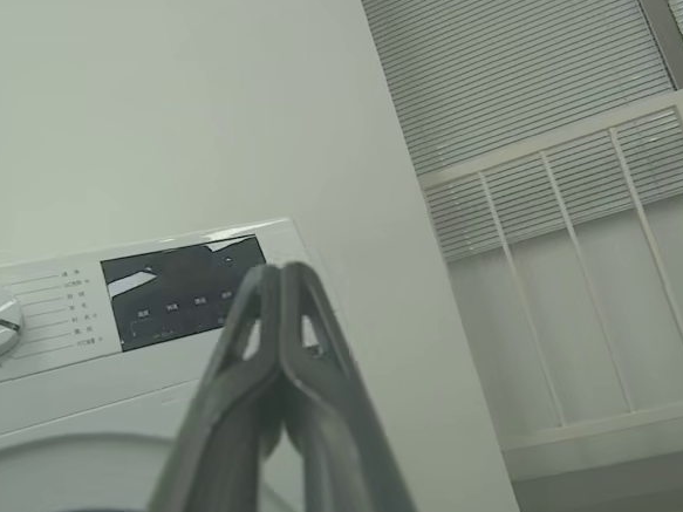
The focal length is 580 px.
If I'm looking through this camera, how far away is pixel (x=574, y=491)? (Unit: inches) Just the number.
71.8
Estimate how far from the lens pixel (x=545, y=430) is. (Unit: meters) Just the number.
1.926
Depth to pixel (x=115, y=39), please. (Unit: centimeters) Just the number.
115.4
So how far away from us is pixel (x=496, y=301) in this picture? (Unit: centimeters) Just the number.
197.7
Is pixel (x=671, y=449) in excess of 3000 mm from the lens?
no
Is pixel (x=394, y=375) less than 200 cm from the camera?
yes
